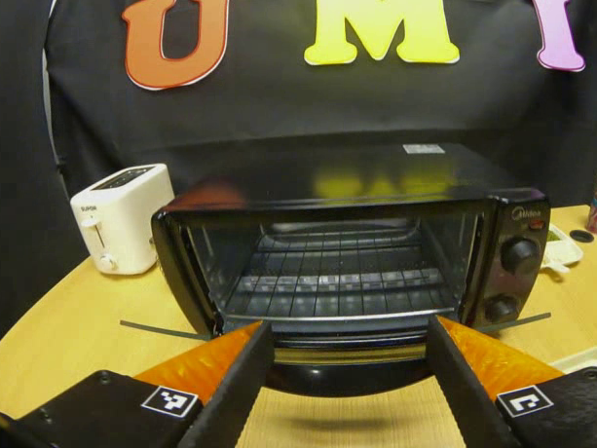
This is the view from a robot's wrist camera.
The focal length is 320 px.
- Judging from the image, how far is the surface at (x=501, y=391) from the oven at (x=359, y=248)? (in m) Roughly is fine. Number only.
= 0.33
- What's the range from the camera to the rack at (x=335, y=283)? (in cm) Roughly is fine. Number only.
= 34
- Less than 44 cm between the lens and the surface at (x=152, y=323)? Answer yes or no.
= Yes
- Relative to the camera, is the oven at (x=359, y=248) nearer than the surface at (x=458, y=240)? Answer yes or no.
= No
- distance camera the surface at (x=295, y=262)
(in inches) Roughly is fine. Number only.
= 15
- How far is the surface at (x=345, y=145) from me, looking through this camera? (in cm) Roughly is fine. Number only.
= 60
